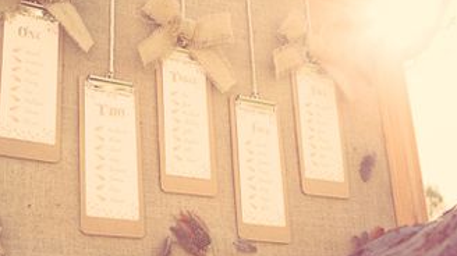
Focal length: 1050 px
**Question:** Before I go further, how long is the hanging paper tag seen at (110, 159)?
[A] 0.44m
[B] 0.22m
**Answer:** [B]

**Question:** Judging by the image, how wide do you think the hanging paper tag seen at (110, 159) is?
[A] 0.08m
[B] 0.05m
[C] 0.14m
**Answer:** [A]

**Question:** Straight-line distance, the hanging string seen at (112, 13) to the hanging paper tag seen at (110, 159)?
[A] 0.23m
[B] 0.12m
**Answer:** [A]

